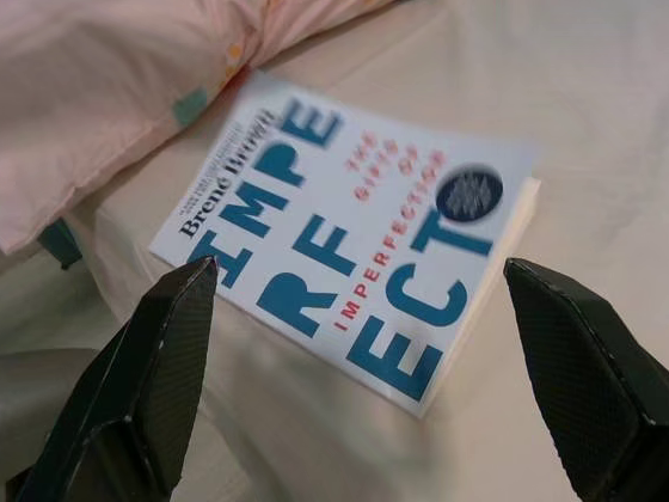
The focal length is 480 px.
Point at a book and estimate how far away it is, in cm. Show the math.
Location: (360, 230)
Edge pixels: (284, 334), (405, 124)
Apparent size = sqrt((405 - 284)**2 + (334 - 124)**2) = 242 px
True size ~ 14.0 cm
Depth = focal length * true size / apparent size = 480 * 14.0 / 242 = 27.8 cm
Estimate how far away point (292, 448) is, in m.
0.248
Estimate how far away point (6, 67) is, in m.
0.334
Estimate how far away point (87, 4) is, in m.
0.362
